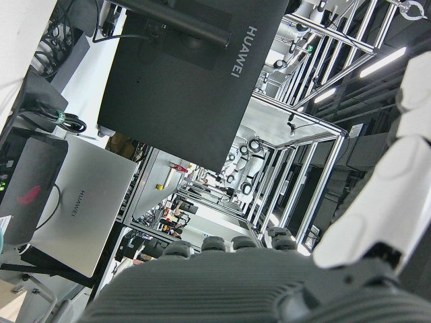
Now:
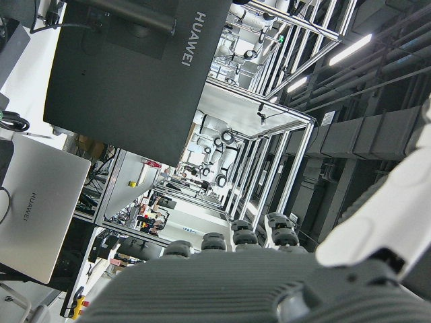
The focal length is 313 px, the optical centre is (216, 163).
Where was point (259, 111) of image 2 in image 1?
[289, 121]
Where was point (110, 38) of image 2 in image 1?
[165, 48]
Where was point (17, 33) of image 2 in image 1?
[80, 42]
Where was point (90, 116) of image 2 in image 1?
[141, 121]
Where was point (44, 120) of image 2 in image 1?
[99, 123]
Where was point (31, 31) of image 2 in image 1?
[94, 40]
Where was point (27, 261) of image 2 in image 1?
[73, 254]
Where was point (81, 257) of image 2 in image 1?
[108, 255]
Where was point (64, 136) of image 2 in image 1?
[107, 137]
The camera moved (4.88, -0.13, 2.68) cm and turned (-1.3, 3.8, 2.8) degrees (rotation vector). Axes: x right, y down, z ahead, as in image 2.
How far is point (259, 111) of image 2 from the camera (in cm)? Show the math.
In image 1: (289, 121)
Lens distortion: small
With the camera's turn undone = (289, 121) rotated by (1.3, -3.8, -2.8) degrees = (265, 111)
Disparity in x = 265 − 259 = 6 px, too small to triangulate
Depth by eye ≈ 223.7 cm
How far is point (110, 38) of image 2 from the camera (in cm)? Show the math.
In image 1: (165, 48)
Lens distortion: small
With the camera's turn undone = (165, 48) rotated by (1.3, -3.8, -2.8) degrees = (137, 41)
Disparity in x = 137 − 110 = 27 px
Pixels from centre = 137 − 216 = -79 px
Depth = (focal length × move right − pixels from centre × move ahead) / disparity = (313 × 4.88 − (-79) × 2.68) / 27 = (1527.44 − (-211.72)) / 27 = 1739.16 / 27 = 64.4 cm
